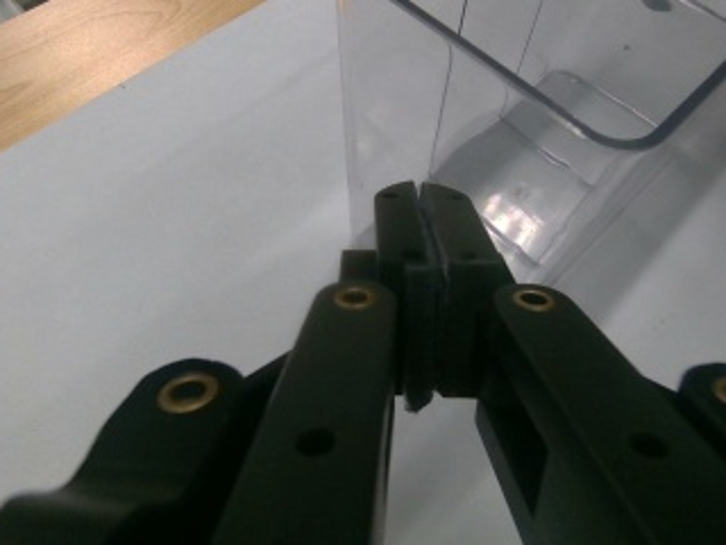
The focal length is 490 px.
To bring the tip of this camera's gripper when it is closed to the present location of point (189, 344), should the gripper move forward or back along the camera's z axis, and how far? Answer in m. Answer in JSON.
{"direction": "forward", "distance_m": 0.050}

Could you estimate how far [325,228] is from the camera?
175mm

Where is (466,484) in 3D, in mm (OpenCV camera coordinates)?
(29, 60, 138)

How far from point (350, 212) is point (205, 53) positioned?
0.102 metres

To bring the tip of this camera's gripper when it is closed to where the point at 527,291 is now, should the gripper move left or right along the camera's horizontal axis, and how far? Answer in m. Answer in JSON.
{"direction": "right", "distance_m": 0.018}

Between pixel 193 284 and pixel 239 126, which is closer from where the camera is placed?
pixel 193 284

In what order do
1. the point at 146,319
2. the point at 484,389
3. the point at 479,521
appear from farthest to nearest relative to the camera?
the point at 146,319
the point at 479,521
the point at 484,389

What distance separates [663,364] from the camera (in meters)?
0.152

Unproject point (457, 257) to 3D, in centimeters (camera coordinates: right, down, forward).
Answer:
(1.7, -0.3, 8.6)

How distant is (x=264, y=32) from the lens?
21.9 cm

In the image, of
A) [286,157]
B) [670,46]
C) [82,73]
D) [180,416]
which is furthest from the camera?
[82,73]

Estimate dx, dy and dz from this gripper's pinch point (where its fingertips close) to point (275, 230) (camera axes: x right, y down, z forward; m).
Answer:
(-0.040, -0.010, 0.068)

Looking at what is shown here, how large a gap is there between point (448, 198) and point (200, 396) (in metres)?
0.068

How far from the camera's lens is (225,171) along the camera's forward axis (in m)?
0.186

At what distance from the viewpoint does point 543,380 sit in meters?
0.062

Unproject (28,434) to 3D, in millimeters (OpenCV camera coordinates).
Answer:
(-97, 47, 146)

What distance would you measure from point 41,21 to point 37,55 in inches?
0.94

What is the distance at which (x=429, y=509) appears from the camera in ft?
0.444

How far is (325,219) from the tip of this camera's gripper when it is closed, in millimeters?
75

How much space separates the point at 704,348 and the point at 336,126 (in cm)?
15.2

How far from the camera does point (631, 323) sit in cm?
15.8

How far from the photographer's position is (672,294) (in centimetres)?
16.2

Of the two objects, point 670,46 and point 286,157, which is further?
point 670,46

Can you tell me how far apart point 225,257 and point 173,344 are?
33 millimetres

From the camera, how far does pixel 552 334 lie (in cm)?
7.1

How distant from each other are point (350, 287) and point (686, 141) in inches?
7.03
